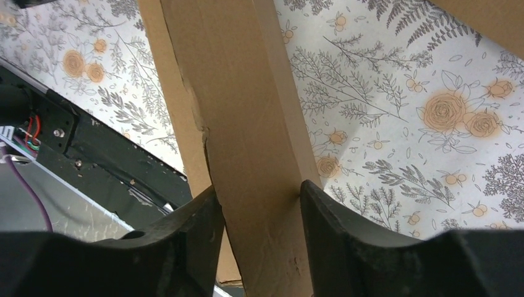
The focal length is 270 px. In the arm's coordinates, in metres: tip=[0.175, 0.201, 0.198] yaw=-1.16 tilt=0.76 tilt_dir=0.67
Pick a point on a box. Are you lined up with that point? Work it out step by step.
Box: pixel (228, 80)
Going straight down, the gripper lands at: (263, 184)
Offset right in the picture ≈ -0.015 m
Offset up in the picture ≈ 0.057 m
Picture right, in the arm's axes = (cos(yaw), sin(yaw)) = (cos(-1.16), sin(-1.16)) = (0.399, -0.917)
Picture up, in the arm's axes = (-sin(yaw), cos(yaw)) = (0.917, 0.399)
Move = offset right * picture right + offset up * picture up = -0.015 * (0.399, -0.917) + 0.057 * (0.917, 0.399) = (0.046, 0.036) m
New position = tip + move = (0.175, 0.201) + (0.046, 0.036) = (0.221, 0.237) m
Length of the move = sqrt(0.046^2 + 0.036^2) = 0.058 m
Lined up (within 0.02 m)? 0.058 >= 0.02, so no
